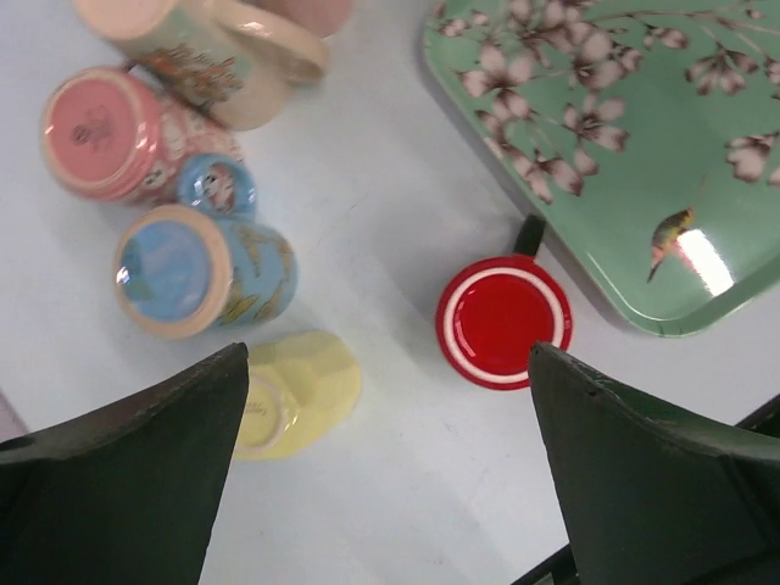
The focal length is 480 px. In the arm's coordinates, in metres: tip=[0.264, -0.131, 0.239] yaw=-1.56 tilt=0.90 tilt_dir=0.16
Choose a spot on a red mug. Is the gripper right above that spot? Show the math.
Red mug: pixel (503, 321)
Where the gripper would land: (436, 326)
Offset right in the picture: about 0.041 m
Offset up in the picture: about 0.004 m
Picture right, in the arm's axes = (cos(yaw), sin(yaw)) = (cos(-1.56), sin(-1.56)) = (0.011, -1.000)
Picture up, in the arm's axes = (-sin(yaw), cos(yaw)) = (1.000, 0.011)
Move = offset right * picture right + offset up * picture up = 0.041 * (0.011, -1.000) + 0.004 * (1.000, 0.011) = (0.004, -0.041) m
New position = tip + move = (0.264, -0.131) + (0.004, -0.041) = (0.268, -0.172) m
Distance to move = sqrt(0.004^2 + (-0.041)^2) = 0.041 m
Lined up (within 0.02 m)? 0.041 >= 0.02, so no
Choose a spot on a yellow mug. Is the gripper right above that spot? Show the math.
Yellow mug: pixel (301, 393)
Where the gripper would land: (436, 326)
Offset right in the picture: about -0.080 m
Offset up in the picture: about -0.040 m
Picture right, in the arm's axes = (cos(yaw), sin(yaw)) = (cos(-1.56), sin(-1.56)) = (0.011, -1.000)
Picture up, in the arm's axes = (-sin(yaw), cos(yaw)) = (1.000, 0.011)
Move = offset right * picture right + offset up * picture up = -0.080 * (0.011, -1.000) + (-0.040) * (1.000, 0.011) = (-0.041, 0.080) m
New position = tip + move = (0.264, -0.131) + (-0.041, 0.080) = (0.223, -0.051) m
Distance to move = sqrt((-0.041)^2 + 0.080^2) = 0.090 m
Lined up (within 0.02 m)? 0.090 >= 0.02, so no
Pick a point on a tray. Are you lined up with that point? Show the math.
Tray: pixel (616, 183)
Where the gripper would land: (436, 326)
Offset right in the picture: about 0.124 m
Offset up in the picture: about 0.100 m
Picture right, in the arm's axes = (cos(yaw), sin(yaw)) = (cos(-1.56), sin(-1.56)) = (0.011, -1.000)
Picture up, in the arm's axes = (-sin(yaw), cos(yaw)) = (1.000, 0.011)
Move = offset right * picture right + offset up * picture up = 0.124 * (0.011, -1.000) + 0.100 * (1.000, 0.011) = (0.101, -0.123) m
New position = tip + move = (0.264, -0.131) + (0.101, -0.123) = (0.365, -0.254) m
Distance to move = sqrt(0.101^2 + (-0.123)^2) = 0.159 m
Lined up (within 0.02 m)? 0.159 >= 0.02, so no
